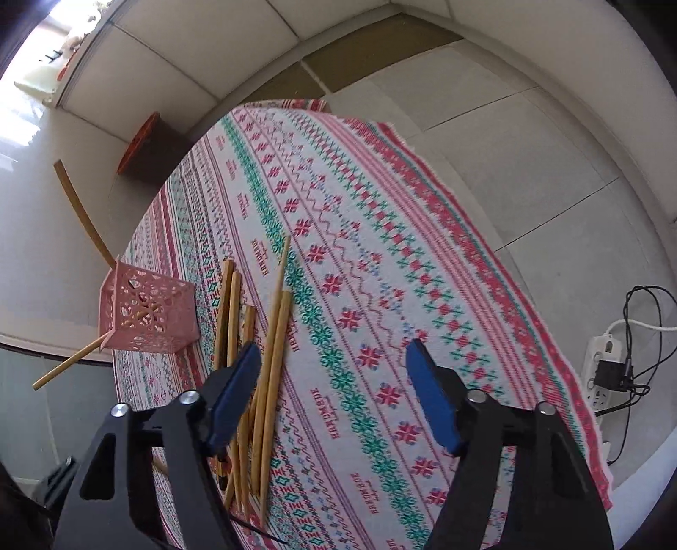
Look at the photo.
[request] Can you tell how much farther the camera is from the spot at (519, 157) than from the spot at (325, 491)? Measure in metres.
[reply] 0.211 metres
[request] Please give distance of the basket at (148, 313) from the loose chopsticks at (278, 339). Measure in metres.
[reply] 0.133 metres
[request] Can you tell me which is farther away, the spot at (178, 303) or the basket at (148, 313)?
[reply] the spot at (178, 303)
